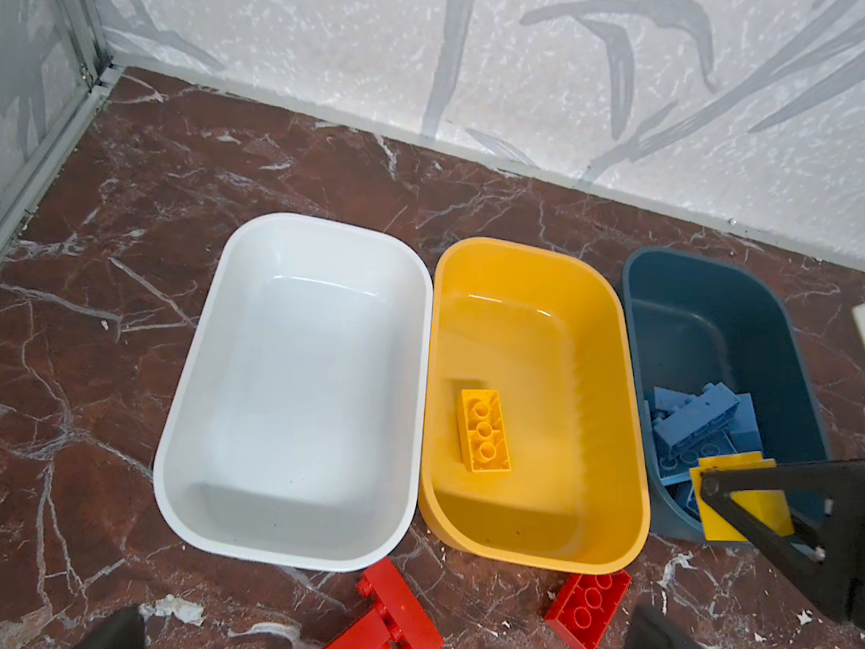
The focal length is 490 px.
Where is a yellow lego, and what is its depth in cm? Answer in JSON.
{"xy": [485, 453], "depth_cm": 38.7}
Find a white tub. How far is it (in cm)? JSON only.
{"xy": [287, 456], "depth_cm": 37.3}
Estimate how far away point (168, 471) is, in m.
0.301
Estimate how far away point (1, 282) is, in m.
0.395
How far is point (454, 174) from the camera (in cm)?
54.3
